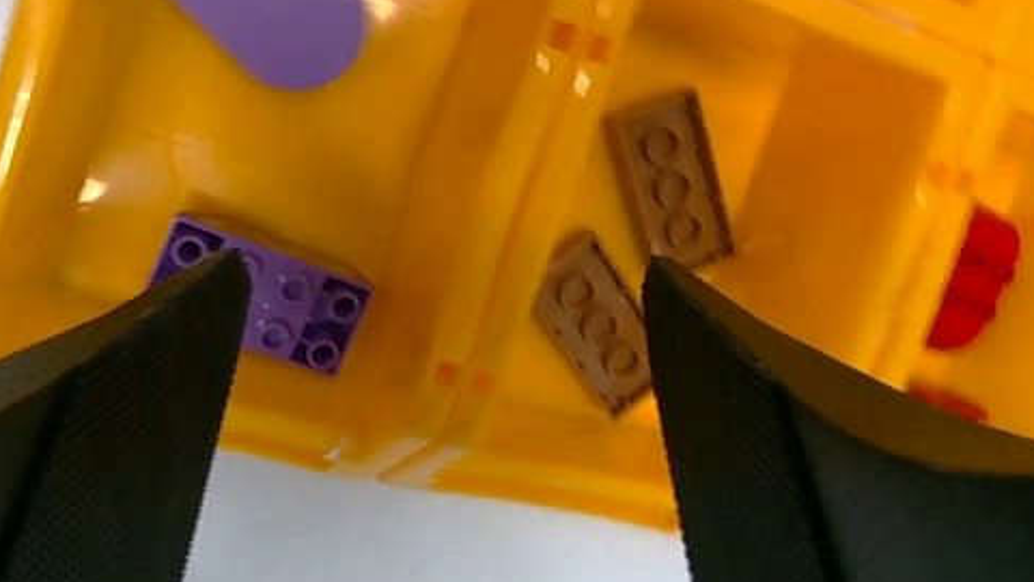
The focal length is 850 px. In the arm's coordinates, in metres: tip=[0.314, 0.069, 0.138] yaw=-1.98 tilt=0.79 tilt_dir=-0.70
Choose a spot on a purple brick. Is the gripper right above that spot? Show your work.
Purple brick: at (309, 307)
Spot straight below the gripper: (352, 170)
Gap right in the picture ≈ -0.016 m
Gap up in the picture ≈ -0.039 m
Picture right, in the arm's axes = (cos(yaw), sin(yaw)) = (cos(-1.98), sin(-1.98)) = (-0.398, -0.917)
Picture up, in the arm's axes = (-sin(yaw), cos(yaw)) = (0.917, -0.398)
Move = gap right × picture right + gap up × picture up = -0.016 × (-0.398, -0.917) + (-0.039) × (0.917, -0.398) = (-0.029, 0.030) m
New position = tip + move = (0.314, 0.069) + (-0.029, 0.030) = (0.285, 0.099) m
Length of the move = √((-0.029)² + 0.030²) = 0.042 m
Lined up (within 0.02 m)? 0.042 ≥ 0.02, so no
